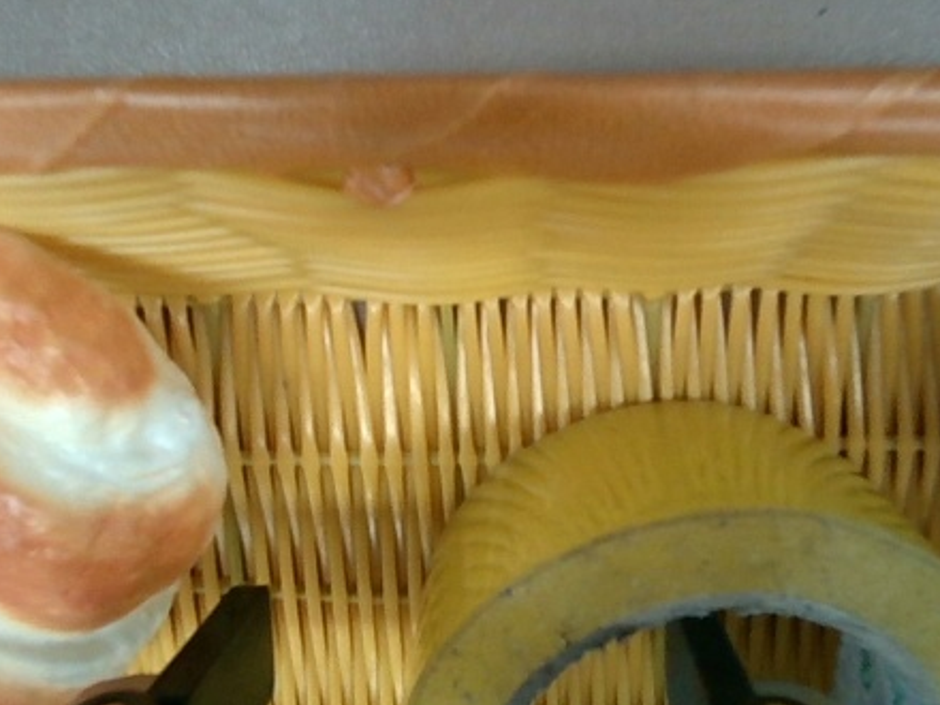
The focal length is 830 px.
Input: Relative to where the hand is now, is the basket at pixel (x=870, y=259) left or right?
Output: right
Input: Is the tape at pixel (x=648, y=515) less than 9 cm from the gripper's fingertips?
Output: yes
